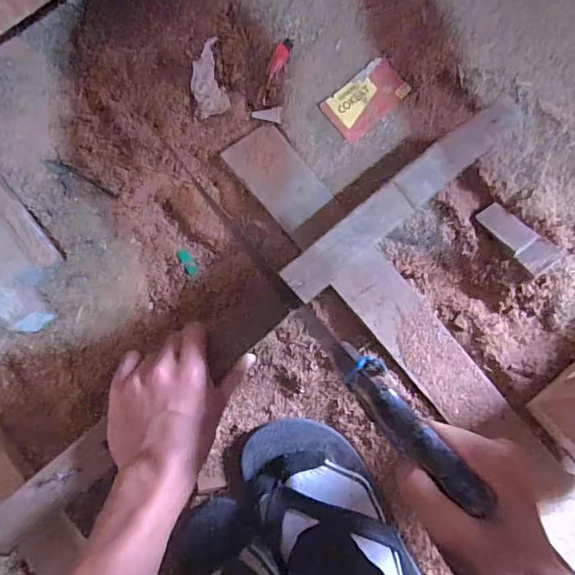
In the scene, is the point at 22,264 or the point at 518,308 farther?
the point at 518,308

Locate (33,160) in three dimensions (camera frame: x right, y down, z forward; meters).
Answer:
(-0.248, -0.123, 0.467)

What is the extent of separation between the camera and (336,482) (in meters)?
0.444

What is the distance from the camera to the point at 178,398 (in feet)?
1.199

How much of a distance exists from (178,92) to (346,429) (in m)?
0.384

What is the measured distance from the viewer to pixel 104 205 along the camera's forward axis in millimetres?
478

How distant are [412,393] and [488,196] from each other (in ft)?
0.732

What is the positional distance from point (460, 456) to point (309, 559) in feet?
0.652

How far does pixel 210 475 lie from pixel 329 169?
328 mm

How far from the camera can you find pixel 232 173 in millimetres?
492

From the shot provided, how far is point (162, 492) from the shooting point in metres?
0.347

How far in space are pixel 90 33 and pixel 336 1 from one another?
0.253 m

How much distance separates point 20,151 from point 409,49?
41.0 cm

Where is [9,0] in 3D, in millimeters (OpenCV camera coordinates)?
(-236, -243, 406)

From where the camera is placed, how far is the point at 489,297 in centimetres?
48.6

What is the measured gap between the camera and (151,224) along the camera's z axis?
0.488m

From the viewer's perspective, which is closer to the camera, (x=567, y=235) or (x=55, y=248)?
(x=55, y=248)

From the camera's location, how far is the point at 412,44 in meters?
0.509

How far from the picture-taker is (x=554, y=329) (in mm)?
487

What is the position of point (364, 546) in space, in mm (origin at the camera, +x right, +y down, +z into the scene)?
(74, 250, 455)
